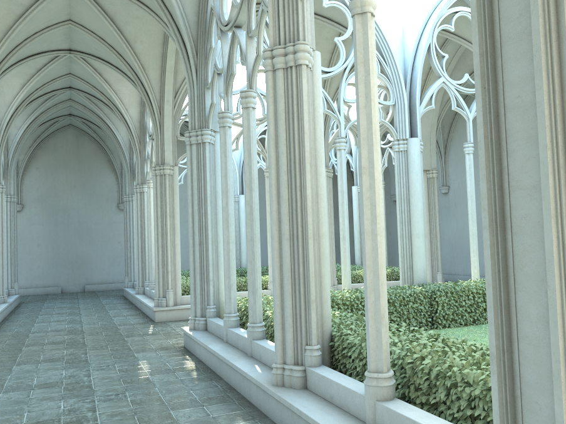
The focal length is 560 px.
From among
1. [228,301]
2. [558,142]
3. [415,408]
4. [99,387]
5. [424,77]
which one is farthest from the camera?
[424,77]

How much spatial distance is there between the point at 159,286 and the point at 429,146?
9430 mm

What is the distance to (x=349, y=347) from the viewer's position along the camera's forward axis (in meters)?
5.74

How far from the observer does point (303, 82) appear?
6003 mm

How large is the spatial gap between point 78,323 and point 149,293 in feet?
9.86

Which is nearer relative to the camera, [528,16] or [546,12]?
[546,12]

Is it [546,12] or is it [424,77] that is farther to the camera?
[424,77]

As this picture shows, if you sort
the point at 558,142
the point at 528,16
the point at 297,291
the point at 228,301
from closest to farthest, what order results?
the point at 558,142, the point at 528,16, the point at 297,291, the point at 228,301

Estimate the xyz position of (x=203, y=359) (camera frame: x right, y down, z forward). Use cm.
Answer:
(-129, 240, 904)

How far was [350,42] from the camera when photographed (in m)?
15.5

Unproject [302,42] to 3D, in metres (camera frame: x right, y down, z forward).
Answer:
(0.21, -1.83, 6.00)

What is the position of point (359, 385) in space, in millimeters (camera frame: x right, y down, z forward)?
(692, 1569, 4995)

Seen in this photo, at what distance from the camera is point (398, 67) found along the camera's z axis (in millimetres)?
12058

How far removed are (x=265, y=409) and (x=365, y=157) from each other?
10.5 ft

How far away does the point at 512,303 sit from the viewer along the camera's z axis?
2.83 m

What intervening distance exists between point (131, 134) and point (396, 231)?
554 inches

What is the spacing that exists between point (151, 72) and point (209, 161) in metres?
5.23

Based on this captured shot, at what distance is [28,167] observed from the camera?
25352mm

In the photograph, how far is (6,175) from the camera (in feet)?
67.7

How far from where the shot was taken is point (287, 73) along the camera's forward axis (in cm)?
613

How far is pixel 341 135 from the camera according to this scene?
1158 centimetres

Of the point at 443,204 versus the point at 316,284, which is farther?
the point at 443,204

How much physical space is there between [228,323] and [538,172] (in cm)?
678
